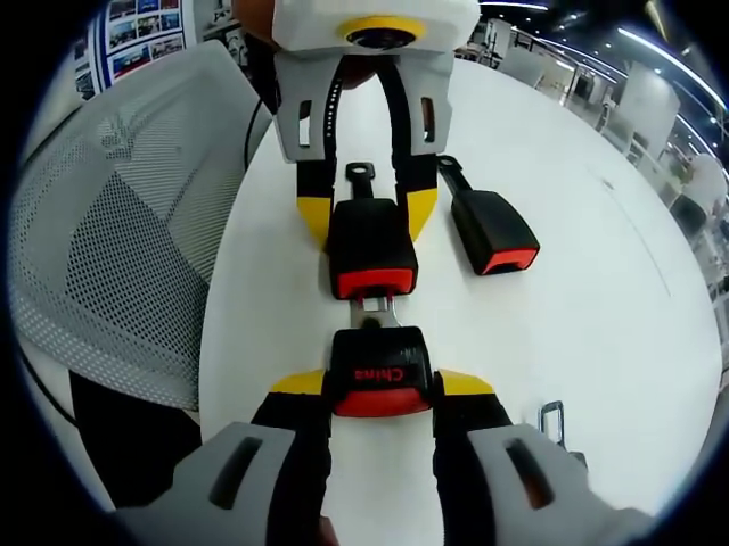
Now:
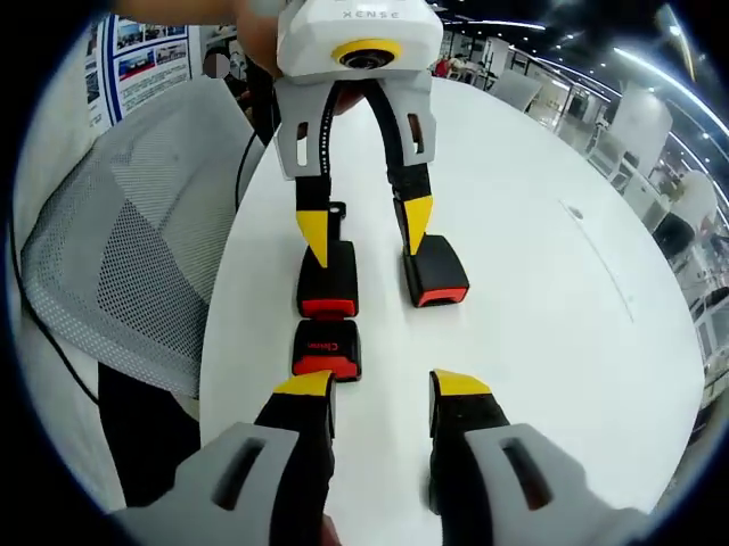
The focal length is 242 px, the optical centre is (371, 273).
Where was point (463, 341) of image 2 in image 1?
[530, 316]
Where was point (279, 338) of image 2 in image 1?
[310, 324]
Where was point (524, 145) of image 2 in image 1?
[545, 116]
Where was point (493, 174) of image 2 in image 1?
[523, 141]
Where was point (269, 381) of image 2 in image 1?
hidden
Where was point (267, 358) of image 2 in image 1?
[294, 352]
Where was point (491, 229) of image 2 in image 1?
[534, 194]
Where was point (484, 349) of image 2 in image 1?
[552, 324]
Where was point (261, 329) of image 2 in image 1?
[284, 313]
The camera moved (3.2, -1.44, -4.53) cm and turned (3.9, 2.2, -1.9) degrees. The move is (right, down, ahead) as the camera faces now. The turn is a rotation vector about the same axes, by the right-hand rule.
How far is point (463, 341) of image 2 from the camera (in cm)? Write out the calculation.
Same point in image 1: (530, 316)
Lens distortion: too large to triangulate
Depth ≈ 20.1 cm
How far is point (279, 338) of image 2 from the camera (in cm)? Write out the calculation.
Same point in image 1: (310, 324)
Lens distortion: too large to triangulate
Depth ≈ 18.9 cm
